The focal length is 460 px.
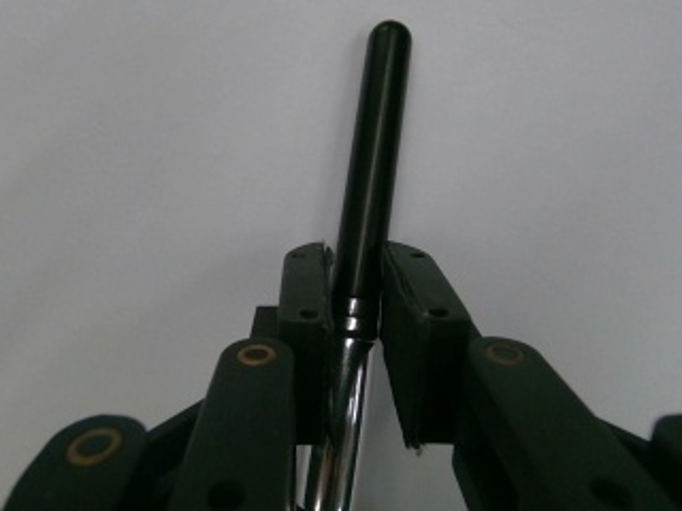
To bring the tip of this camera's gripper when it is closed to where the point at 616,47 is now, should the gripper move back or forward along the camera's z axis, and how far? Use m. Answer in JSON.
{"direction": "forward", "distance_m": 0.021}

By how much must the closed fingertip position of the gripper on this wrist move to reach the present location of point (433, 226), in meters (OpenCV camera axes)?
(0.022, -0.014, 0.008)

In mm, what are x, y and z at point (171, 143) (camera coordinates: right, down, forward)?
(-45, -30, 119)

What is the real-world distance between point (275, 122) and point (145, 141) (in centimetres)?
3.5

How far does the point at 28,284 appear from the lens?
11.0 centimetres

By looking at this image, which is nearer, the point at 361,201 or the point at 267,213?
the point at 361,201

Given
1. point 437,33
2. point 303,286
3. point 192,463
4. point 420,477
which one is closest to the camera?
point 192,463

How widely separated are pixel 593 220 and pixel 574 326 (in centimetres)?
2.8

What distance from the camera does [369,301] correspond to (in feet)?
0.313

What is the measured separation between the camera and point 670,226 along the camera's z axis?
0.125m

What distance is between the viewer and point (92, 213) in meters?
0.115

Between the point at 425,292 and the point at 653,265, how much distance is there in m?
0.079

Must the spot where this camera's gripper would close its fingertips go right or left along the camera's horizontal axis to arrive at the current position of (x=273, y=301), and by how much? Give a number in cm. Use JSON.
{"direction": "left", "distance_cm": 1.9}

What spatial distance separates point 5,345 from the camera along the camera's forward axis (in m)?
0.107

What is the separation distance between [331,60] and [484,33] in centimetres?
4.4

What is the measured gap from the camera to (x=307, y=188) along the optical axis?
0.120m

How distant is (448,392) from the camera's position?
0.246 ft

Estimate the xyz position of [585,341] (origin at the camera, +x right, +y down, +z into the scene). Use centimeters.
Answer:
(6.0, 2.1, 11.8)

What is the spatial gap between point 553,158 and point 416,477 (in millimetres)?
89

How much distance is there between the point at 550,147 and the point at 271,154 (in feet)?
0.244

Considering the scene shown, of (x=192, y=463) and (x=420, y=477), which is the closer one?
(x=192, y=463)

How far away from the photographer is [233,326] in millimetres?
113

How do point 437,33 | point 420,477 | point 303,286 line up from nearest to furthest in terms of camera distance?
point 303,286 < point 420,477 < point 437,33

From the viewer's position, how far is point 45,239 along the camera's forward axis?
0.112m

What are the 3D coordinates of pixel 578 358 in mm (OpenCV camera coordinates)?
(58, 25, 118)

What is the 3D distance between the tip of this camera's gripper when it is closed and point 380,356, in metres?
0.023

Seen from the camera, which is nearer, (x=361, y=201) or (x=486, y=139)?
(x=361, y=201)
